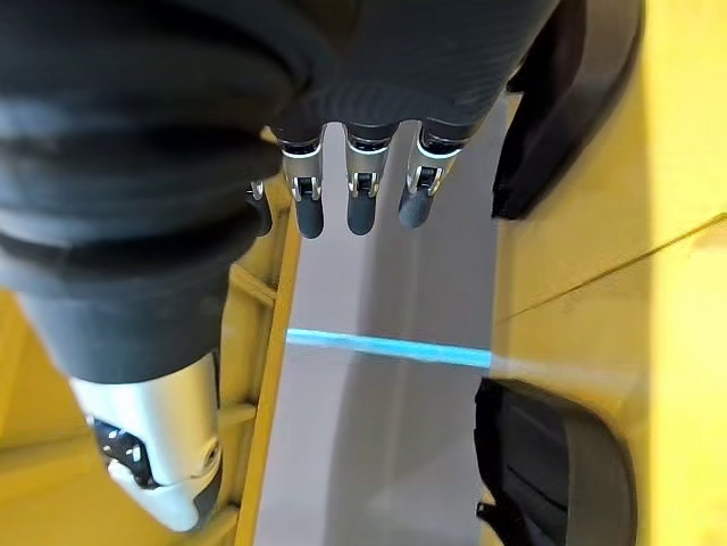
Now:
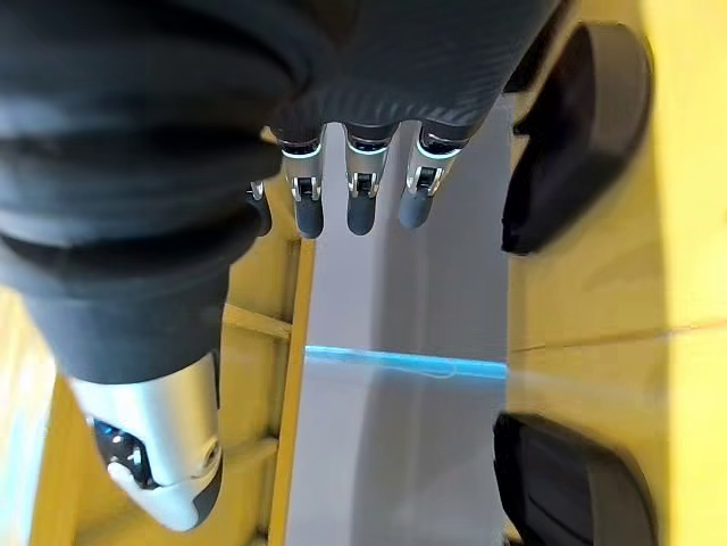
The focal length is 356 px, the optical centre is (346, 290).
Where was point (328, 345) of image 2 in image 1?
[312, 328]
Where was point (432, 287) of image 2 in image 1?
[418, 273]
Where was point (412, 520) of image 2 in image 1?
[390, 508]
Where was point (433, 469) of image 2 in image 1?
[413, 456]
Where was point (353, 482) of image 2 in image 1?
[331, 469]
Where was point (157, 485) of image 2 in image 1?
on the gripper
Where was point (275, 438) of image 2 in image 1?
[254, 405]
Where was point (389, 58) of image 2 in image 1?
on the gripper
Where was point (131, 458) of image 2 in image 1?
on the gripper
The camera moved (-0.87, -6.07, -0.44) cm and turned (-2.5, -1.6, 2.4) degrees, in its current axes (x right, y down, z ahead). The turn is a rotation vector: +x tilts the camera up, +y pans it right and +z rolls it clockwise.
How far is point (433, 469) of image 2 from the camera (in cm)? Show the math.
In image 1: (413, 456)
Lens distortion: small
With the camera's turn undone = (413, 456) rotated by (2.5, 1.6, -2.4) degrees = (428, 435)
Shift in y = 435 - 469 = -34 px
Pixels from centre = 435 - 290 = 145 px
Depth = (focal length * move down - pixels from centre * move ahead) / shift = (356 * (-6.07) - 145 * (-0.44)) / (-34) = (-2160.92 - (-63.8)) / (-34) = -2097.12 / (-34) = 61.7 cm
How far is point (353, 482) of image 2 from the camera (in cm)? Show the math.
In image 1: (331, 469)
Lens distortion: small
With the camera's turn undone = (331, 469) rotated by (2.5, 1.6, -2.4) degrees = (348, 450)
Shift in y = 450 - 482 = -32 px
Pixels from centre = 450 - 290 = 160 px
Depth = (focal length * move down - pixels from centre * move ahead) / shift = (356 * (-6.07) - 160 * (-0.44)) / (-32) = (-2160.92 - (-70.4)) / (-32) = -2090.52 / (-32) = 65.3 cm
